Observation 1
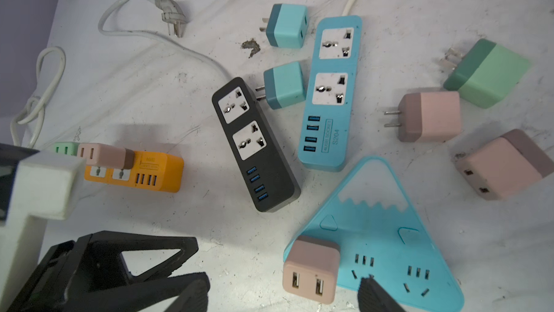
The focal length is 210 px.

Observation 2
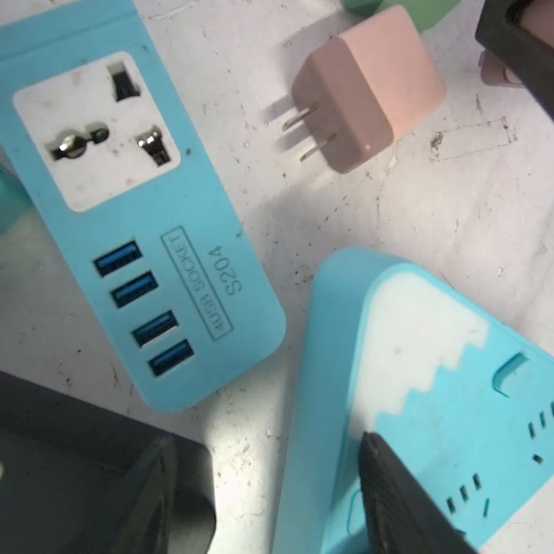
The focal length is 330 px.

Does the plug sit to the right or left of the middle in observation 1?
right
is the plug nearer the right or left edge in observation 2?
right
